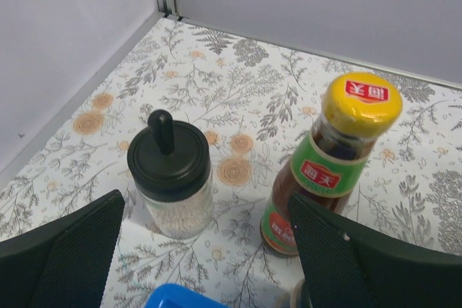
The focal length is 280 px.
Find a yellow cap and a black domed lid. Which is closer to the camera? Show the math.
Yellow cap: pixel (363, 101), depth: about 12.4 cm
Black domed lid: pixel (169, 164), depth: about 20.2 cm
Comparison: 12.4 < 20.2
Answer: yellow cap
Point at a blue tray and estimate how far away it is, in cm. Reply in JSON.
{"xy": [173, 300], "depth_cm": 17.9}
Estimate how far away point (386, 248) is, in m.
0.08
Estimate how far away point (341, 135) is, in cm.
13.2
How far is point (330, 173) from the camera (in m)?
0.15
